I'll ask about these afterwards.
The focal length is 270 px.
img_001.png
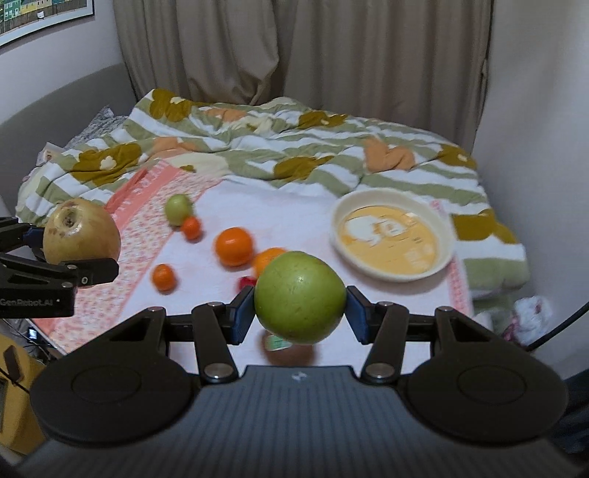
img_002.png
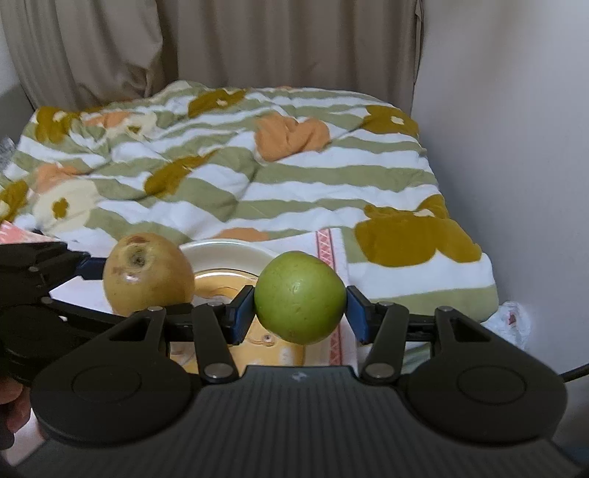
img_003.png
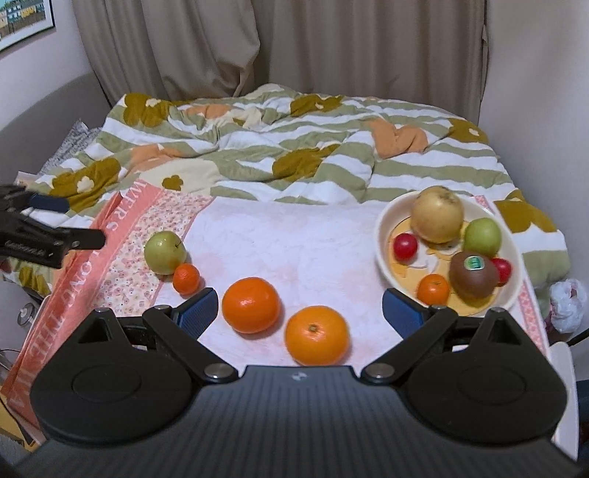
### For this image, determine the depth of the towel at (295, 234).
35.8 cm.

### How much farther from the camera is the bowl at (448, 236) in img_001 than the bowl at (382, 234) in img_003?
7.1 cm.

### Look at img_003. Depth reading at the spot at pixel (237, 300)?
25.0 cm.

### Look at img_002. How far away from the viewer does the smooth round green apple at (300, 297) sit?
11.8 cm.

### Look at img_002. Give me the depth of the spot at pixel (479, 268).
37.0 cm.

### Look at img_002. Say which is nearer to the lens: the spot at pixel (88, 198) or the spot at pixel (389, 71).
The spot at pixel (88, 198).

